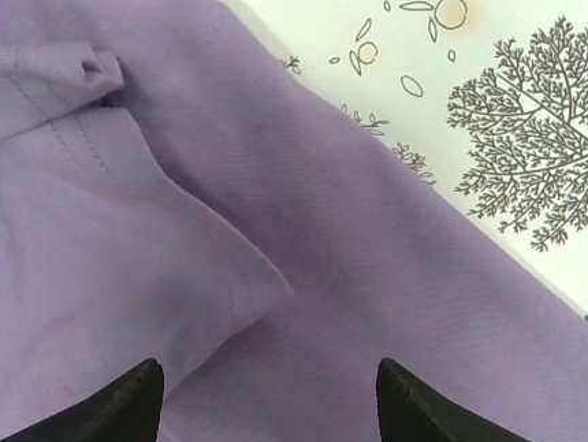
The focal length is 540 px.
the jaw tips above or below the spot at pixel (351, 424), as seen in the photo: Above.
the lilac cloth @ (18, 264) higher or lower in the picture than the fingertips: Higher.
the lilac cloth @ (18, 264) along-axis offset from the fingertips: 38 mm.
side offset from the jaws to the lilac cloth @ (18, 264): Left by 80 mm.
